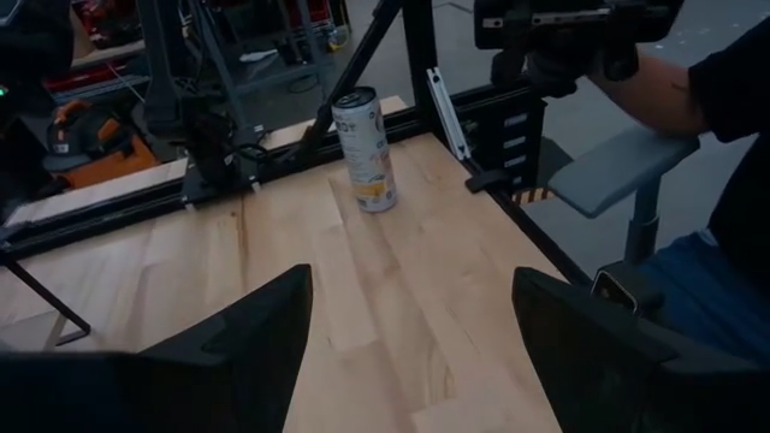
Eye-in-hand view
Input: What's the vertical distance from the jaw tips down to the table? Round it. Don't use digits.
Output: twenty-five centimetres
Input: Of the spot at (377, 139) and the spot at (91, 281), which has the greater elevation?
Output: the spot at (377, 139)
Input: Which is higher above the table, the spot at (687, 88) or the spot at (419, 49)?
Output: the spot at (419, 49)
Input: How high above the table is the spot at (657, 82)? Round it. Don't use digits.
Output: twelve centimetres
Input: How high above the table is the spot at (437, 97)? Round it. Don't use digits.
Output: seven centimetres
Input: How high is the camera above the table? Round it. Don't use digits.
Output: thirty-three centimetres
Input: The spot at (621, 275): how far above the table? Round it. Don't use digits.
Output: six centimetres
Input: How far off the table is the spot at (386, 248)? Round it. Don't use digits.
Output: zero centimetres
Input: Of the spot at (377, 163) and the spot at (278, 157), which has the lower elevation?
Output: the spot at (278, 157)
